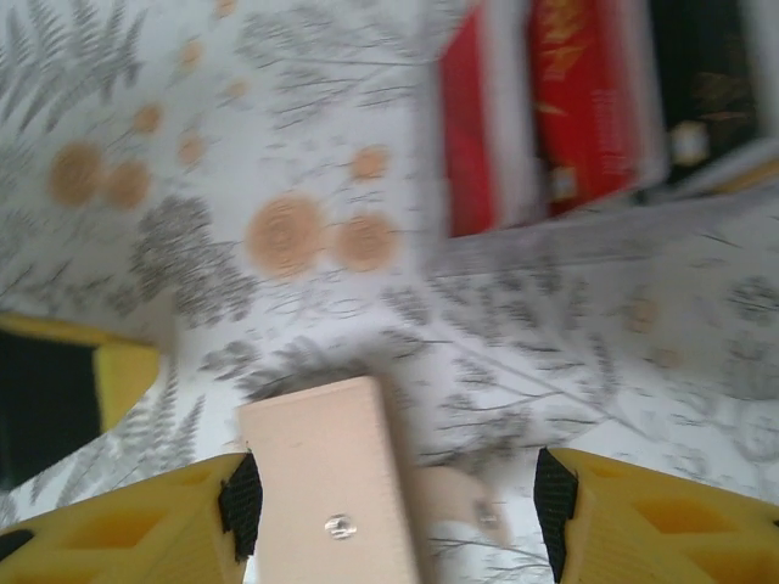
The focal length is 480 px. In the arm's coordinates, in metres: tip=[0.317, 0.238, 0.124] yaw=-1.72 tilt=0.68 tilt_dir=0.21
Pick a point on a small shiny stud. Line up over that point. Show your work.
Small shiny stud: at (335, 526)
Spot straight below the gripper: (469, 424)
Gap right in the image: about -0.051 m
Gap up in the image: about -0.037 m
Image right, in the arm's axes = (cos(yaw), sin(yaw)) = (cos(-1.72), sin(-1.72)) = (-0.149, -0.989)
Image up, in the arm's axes = (-sin(yaw), cos(yaw)) = (0.989, -0.149)
Move = gap right * image right + gap up * image up = -0.051 * (-0.149, -0.989) + (-0.037) * (0.989, -0.149) = (-0.029, 0.056) m
Goal = tip + move = (0.317, 0.238) + (-0.029, 0.056) = (0.288, 0.294) m
Distance to move = sqrt((-0.029)^2 + 0.056^2) = 0.063 m
Lined up to begin with (within 0.02 m)? 0.063 >= 0.02, so no
